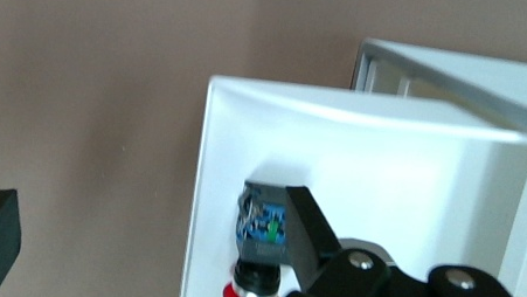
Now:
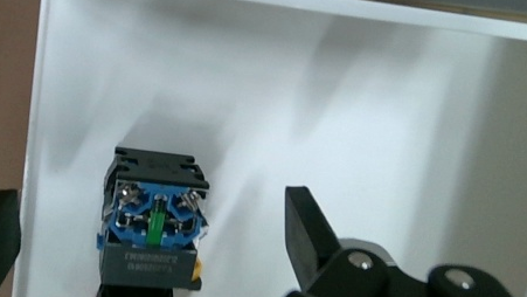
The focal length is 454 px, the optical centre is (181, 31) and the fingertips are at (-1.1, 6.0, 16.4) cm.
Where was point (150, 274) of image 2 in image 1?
[269, 256]
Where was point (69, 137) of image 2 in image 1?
[219, 175]
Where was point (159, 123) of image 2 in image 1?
[271, 167]
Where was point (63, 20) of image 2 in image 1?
[219, 110]
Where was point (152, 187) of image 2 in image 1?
[270, 207]
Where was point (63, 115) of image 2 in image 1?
[217, 163]
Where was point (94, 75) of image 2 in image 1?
[236, 141]
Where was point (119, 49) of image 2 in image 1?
[250, 126]
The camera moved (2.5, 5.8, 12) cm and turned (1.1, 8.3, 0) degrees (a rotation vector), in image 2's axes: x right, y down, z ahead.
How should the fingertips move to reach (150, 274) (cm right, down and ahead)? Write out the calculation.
In image 1: (269, 256)
Lens distortion: small
Without the rotation = (269, 256) rotated by (-1.1, -8.3, 0) degrees = (203, 263)
Shift in x = 203 - 150 = 53 px
Pixels from centre = 203 - 181 = 22 px
Depth = (focal length * move right - pixels from centre * move ahead) / shift = (454 * 2.5 - 22 * 12) / 53 = (1135 - 264) / 53 = 871 / 53 = 16.4 cm
Right of the camera = (x - centre x) * depth / focal length = (150 - 181) * 16.4 / 454 = -1.1 cm
Down from the camera = (y - centre y) * depth / focal length = (274 - 31) * 16.4 / 454 = 8.8 cm
From the fingertips = (right, down, depth) - fingertips = (-1.1, 8.8, 16.4) - (-1.1, 6.0, 16.4) = (0.0, 2.8, 0.0) cm
Between the fingers? no
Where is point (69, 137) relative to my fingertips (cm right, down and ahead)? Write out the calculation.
In image 1: (219, 175)
Lens distortion: small
Without the rotation = (219, 175) rotated by (-1.1, -8.3, 0) degrees = (153, 184)
Shift in x = 153 - 69 = 84 px
Pixels from centre = 153 - 181 = -28 px
Depth = (focal length * move right - pixels from centre * move ahead) / shift = (454 * 2.5 - (-28) * 12) / 84 = (1135 - (-336)) / 84 = 1471 / 84 = 17.5 cm
Right of the camera = (x - centre x) * depth / focal length = (69 - 181) * 17.5 / 454 = -4.3 cm
Down from the camera = (y - centre y) * depth / focal length = (137 - 31) * 17.5 / 454 = 4.1 cm
From the fingertips = (right, down, depth) - fingertips = (-4.3, 4.1, 17.5) - (-1.1, 6.0, 16.4) = (-3.2, -1.9, 1.1) cm
Between the fingers? maybe
